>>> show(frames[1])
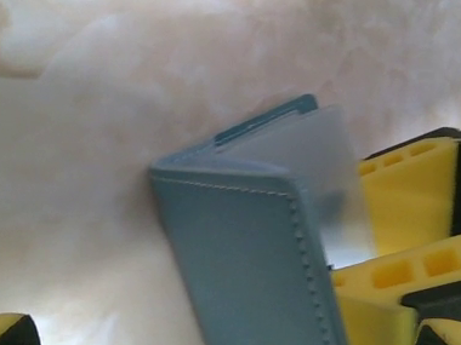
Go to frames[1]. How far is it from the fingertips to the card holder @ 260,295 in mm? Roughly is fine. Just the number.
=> 31
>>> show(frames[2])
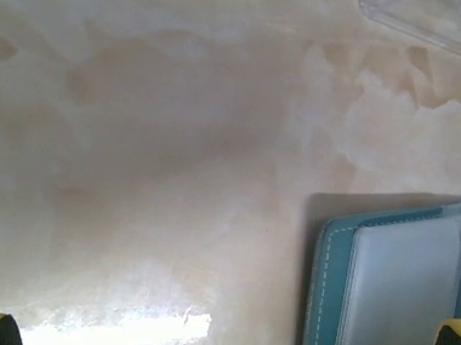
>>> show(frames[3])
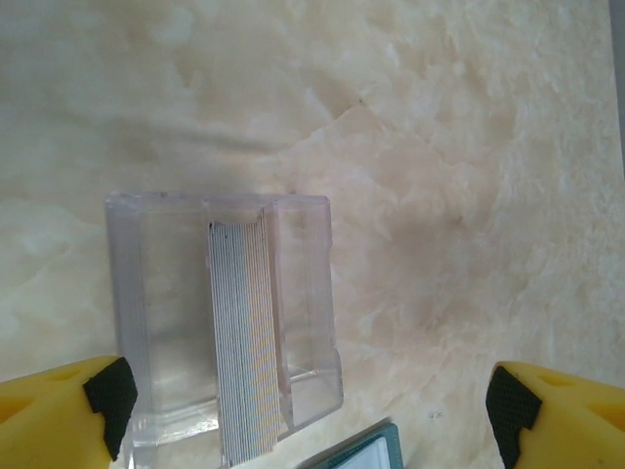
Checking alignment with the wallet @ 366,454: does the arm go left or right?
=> right
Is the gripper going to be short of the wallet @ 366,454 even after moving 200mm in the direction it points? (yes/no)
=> No
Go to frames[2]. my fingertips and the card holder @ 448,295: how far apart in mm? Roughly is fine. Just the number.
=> 117
